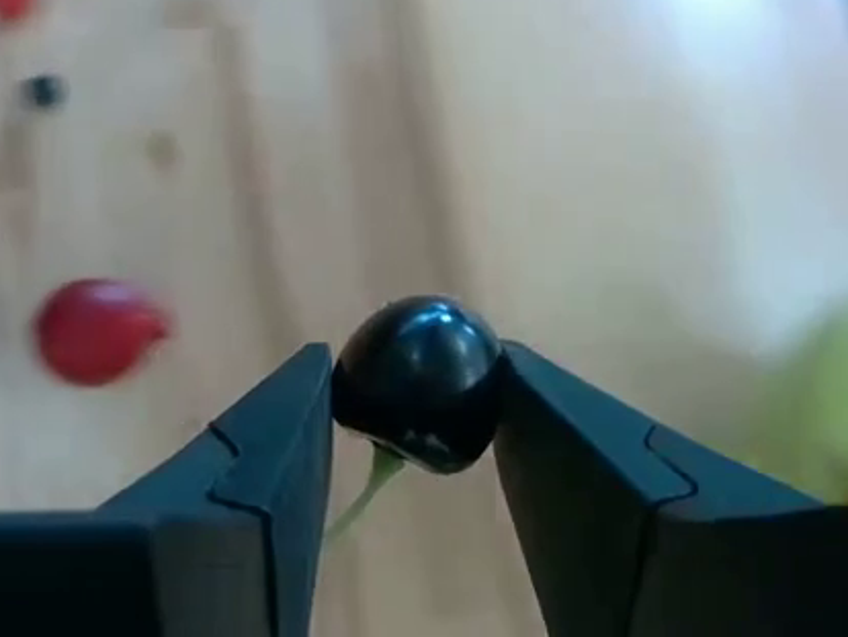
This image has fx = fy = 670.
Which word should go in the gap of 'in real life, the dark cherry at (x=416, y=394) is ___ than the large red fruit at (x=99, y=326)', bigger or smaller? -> smaller
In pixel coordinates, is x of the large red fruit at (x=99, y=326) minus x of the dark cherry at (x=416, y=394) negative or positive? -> negative
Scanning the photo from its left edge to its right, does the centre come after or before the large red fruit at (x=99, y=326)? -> after
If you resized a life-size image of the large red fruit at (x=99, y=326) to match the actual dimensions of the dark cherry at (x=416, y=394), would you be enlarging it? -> no
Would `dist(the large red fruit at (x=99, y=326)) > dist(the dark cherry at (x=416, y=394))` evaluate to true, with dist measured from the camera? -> yes
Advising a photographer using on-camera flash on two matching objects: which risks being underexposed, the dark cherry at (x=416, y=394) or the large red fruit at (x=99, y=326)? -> the large red fruit
